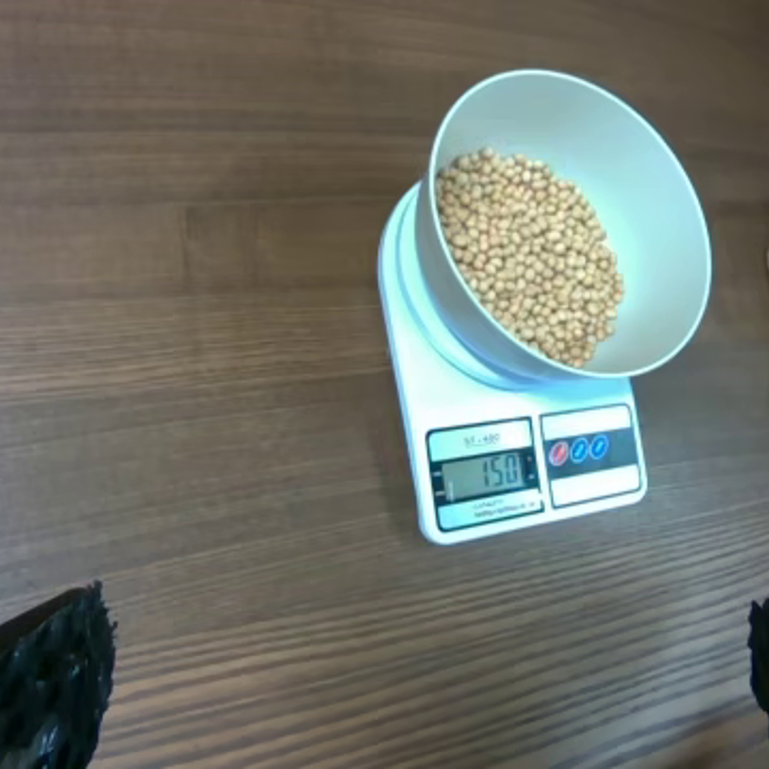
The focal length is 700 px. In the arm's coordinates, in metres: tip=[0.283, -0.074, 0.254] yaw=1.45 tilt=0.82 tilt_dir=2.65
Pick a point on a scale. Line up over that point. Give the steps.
Scale: at (524, 447)
Where the gripper would land: (240, 602)
Error right in the image ≈ 0.148 m
Error up in the image ≈ 0.087 m
Image right, in the arm's axes = (cos(yaw), sin(yaw)) = (cos(1.45), sin(1.45)) = (0.121, 0.993)
Image up, in the arm's axes = (-sin(yaw), cos(yaw)) = (-0.993, 0.121)
Move = error right × image right + error up × image up = 0.148 × (0.121, 0.993) + 0.087 × (-0.993, 0.121) = (-0.068, 0.157) m
Goal = tip + move = (0.283, -0.074) + (-0.068, 0.157) = (0.215, 0.083) m
Distance to move = √((-0.068)² + 0.157²) = 0.171 m
Lined up before the move (within 0.02 m)? 0.171 ≥ 0.02, so no
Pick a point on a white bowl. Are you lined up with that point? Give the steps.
White bowl: at (539, 114)
Where the gripper would land: (240, 602)
Error right in the image ≈ 0.127 m
Error up in the image ≈ 0.260 m
Image right, in the arm's axes = (cos(yaw), sin(yaw)) = (cos(1.45), sin(1.45)) = (0.121, 0.993)
Image up, in the arm's axes = (-sin(yaw), cos(yaw)) = (-0.993, 0.121)
Move = error right × image right + error up × image up = 0.127 × (0.121, 0.993) + 0.260 × (-0.993, 0.121) = (-0.243, 0.158) m
Goal = tip + move = (0.283, -0.074) + (-0.243, 0.158) = (0.040, 0.084) m
Distance to move = √((-0.243)² + 0.158²) = 0.290 m
Lined up (within 0.02 m)? 0.290 ≥ 0.02, so no
